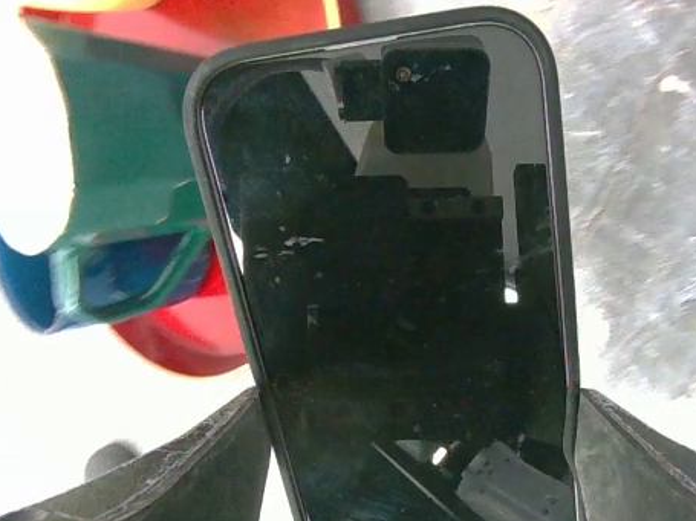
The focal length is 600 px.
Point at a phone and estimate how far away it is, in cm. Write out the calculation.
Pixel: (398, 255)
Edges: (248, 344), (574, 299)
Size in the image = √((574 - 248)² + (344 - 299)²) = 329 px
Physical size ≈ 7.4 cm
Distance from the camera = focal length × physical size / size in the image = 600 × 7.4 / 329 = 13.5 cm
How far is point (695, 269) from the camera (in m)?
0.20
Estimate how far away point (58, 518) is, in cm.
7.3
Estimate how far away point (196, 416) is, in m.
0.40
